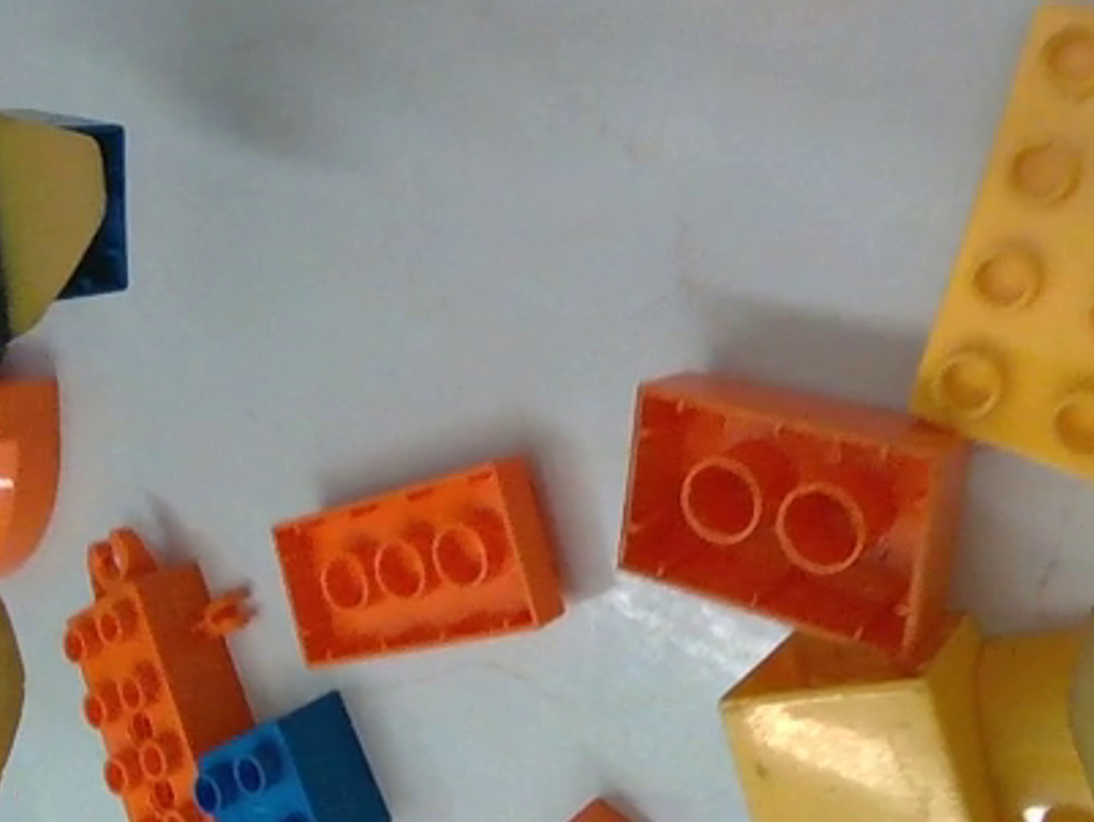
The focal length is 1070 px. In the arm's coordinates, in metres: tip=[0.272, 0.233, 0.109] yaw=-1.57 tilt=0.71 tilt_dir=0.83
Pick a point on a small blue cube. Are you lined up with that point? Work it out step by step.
Small blue cube: pixel (289, 790)
Where the gripper would land if lowered vertically: (822, 489)
Offset right in the image ≈ -0.114 m
Offset up in the image ≈ -0.078 m
Image right, in the arm's axes = (cos(yaw), sin(yaw)) = (cos(-1.57), sin(-1.57)) = (0.001, -1.000)
Image up, in the arm's axes = (-sin(yaw), cos(yaw)) = (1.000, 0.001)
Move = offset right * image right + offset up * image up = -0.114 * (0.001, -1.000) + (-0.078) * (1.000, 0.001) = (-0.078, 0.114) m
New position = tip + move = (0.272, 0.233) + (-0.078, 0.114) = (0.194, 0.347) m
Distance to move = sqrt((-0.078)^2 + 0.114^2) = 0.138 m
Lined up (within 0.02 m)? 0.138 >= 0.02, so no
